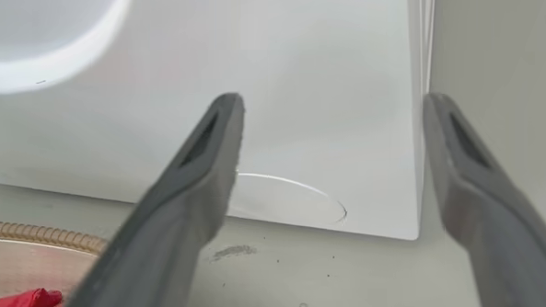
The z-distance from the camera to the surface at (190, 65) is 24.3 centimetres.
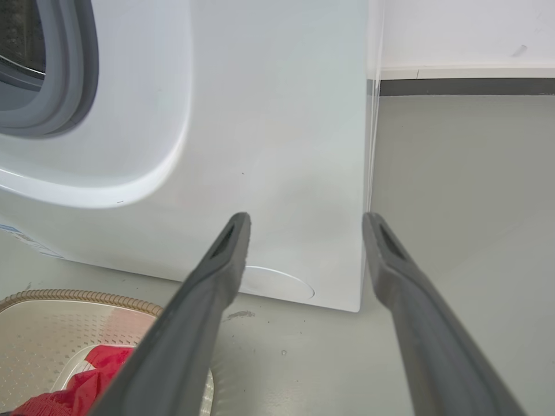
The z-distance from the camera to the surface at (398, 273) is 7.8 centimetres.
